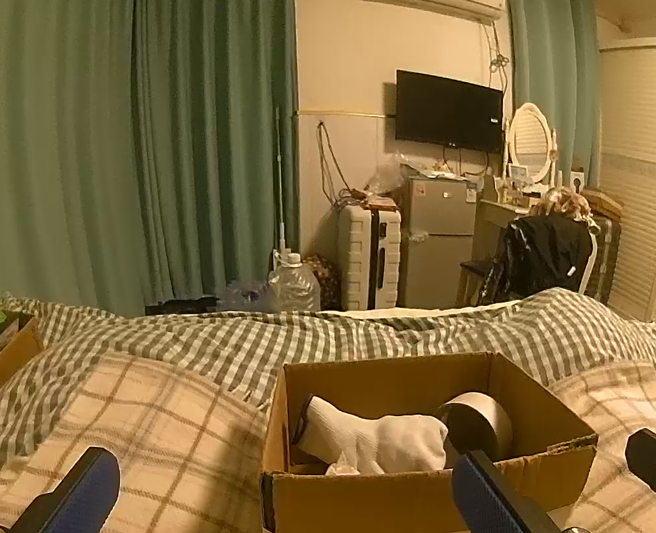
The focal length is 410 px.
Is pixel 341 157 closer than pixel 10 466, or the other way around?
pixel 10 466

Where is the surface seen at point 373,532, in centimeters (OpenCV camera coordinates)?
(2.9, 14.3, 18.6)

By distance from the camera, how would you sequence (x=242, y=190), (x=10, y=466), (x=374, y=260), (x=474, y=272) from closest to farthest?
(x=10, y=466) < (x=474, y=272) < (x=374, y=260) < (x=242, y=190)

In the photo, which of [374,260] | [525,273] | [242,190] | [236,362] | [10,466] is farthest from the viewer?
[242,190]

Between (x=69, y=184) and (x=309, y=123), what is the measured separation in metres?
1.40

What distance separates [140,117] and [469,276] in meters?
1.94

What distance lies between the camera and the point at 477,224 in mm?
2329

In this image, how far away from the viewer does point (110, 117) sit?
5.528 feet

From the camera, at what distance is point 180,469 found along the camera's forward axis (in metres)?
0.27

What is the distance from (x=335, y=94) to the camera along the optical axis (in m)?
2.24

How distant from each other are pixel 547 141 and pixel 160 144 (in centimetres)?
246.4

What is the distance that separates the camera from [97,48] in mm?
1421

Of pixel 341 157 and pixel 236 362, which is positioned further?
pixel 341 157

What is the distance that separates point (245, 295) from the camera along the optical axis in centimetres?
210.9

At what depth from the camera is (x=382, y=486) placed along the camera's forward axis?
0.18m

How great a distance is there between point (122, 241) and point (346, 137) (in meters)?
1.37

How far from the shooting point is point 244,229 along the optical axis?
238.2 cm

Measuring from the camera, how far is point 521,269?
1.48 m

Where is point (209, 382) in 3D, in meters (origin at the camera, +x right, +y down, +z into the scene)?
(-0.121, 0.117, 0.389)

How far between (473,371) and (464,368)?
11 mm

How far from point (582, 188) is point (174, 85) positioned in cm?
277.9

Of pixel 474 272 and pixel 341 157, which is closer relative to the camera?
pixel 474 272

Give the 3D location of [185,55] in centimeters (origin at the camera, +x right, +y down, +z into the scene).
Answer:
(-78.4, -128.6, 205.7)
